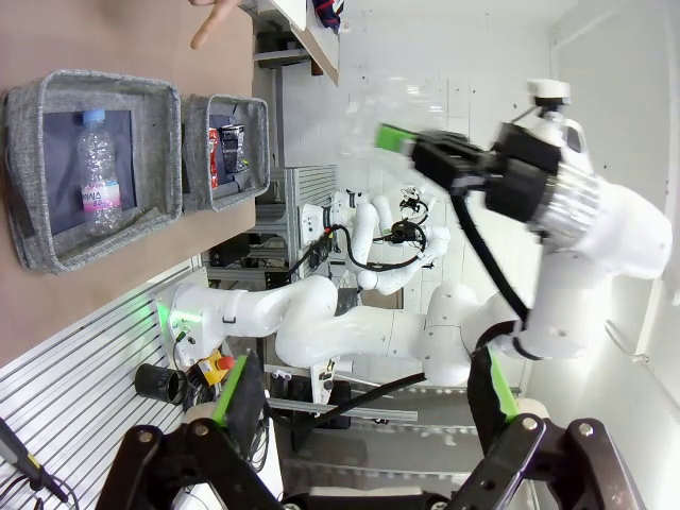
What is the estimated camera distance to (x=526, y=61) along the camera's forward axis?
2.964m

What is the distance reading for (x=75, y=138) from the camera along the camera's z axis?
407 mm

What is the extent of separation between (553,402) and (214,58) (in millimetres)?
3635

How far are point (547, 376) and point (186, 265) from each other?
138.48 inches

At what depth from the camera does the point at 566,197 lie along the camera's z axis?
0.317 m

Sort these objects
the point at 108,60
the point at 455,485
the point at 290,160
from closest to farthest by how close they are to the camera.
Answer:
the point at 108,60, the point at 455,485, the point at 290,160

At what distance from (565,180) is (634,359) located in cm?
212.4

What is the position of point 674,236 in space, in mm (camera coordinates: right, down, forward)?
(1711, -129, 1466)

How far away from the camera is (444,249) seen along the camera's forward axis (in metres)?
1.861

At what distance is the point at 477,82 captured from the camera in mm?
3134

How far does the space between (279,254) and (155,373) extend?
5.794 feet

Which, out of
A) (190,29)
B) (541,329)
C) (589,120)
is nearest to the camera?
(541,329)

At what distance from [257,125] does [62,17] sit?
569mm

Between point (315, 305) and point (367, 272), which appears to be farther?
point (367, 272)

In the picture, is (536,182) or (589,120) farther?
(589,120)

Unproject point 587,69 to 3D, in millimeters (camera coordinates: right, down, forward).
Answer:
(1854, -1466, 2269)

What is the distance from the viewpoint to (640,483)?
4.860 ft

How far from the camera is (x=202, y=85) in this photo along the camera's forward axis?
28.27 inches

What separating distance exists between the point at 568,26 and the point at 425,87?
57.68 inches

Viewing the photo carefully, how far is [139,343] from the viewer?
775 mm

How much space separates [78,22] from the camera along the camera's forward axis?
363 mm

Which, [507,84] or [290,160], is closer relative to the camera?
[507,84]

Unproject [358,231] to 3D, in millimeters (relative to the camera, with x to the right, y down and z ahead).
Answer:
(71, -153, 1957)
